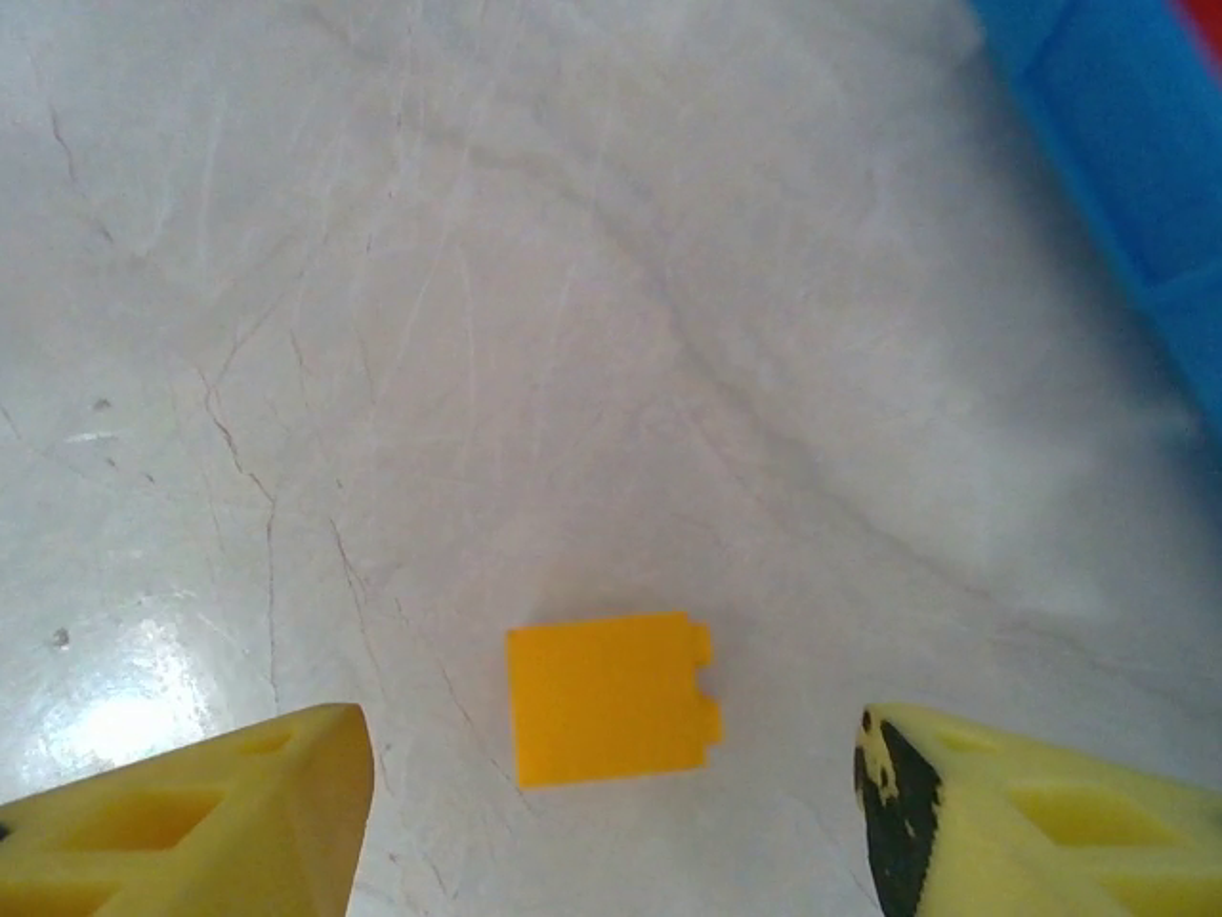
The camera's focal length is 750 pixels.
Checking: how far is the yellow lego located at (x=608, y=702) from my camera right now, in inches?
The yellow lego located at (x=608, y=702) sits about 6.0 in away.
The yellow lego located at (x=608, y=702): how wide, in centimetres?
About 3.8 cm across.
